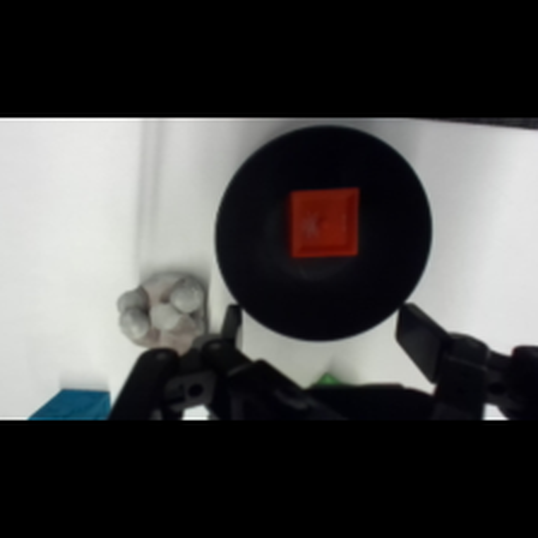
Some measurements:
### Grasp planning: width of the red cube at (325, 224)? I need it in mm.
Approx. 59 mm

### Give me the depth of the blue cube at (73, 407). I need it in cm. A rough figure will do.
Approx. 30 cm

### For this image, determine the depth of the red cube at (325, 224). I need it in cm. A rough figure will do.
Approx. 26 cm

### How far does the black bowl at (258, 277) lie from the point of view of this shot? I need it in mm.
Approx. 279 mm

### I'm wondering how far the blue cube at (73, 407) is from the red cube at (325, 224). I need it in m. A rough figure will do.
Approx. 0.32 m

